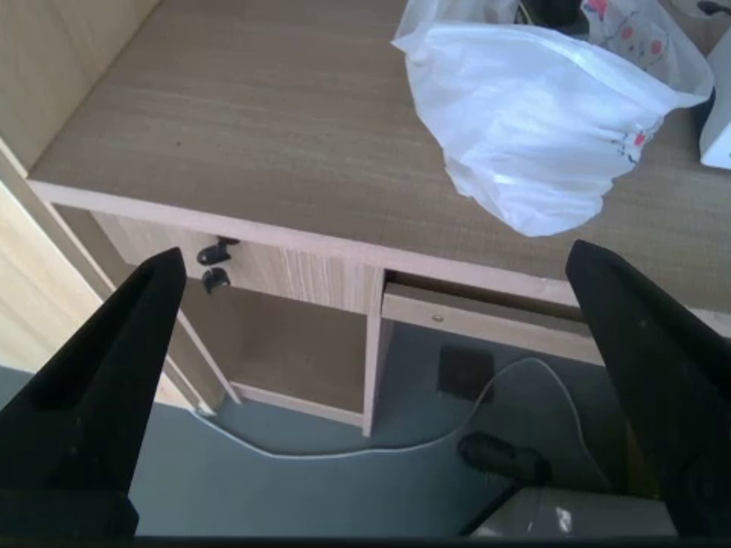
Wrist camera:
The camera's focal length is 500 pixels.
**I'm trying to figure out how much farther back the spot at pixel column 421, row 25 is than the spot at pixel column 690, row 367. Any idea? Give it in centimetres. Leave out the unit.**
30.0

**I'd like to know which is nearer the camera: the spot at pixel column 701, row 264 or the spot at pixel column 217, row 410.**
spot at pixel column 701, row 264

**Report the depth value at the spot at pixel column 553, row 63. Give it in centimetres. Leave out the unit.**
33.1

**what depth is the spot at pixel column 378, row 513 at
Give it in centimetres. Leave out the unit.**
92.9

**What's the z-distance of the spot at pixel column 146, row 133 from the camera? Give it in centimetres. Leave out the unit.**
45.3

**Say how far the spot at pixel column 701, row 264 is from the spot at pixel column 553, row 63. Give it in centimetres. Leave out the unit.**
19.5

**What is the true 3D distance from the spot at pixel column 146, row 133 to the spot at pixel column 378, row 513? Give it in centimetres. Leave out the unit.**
78.6

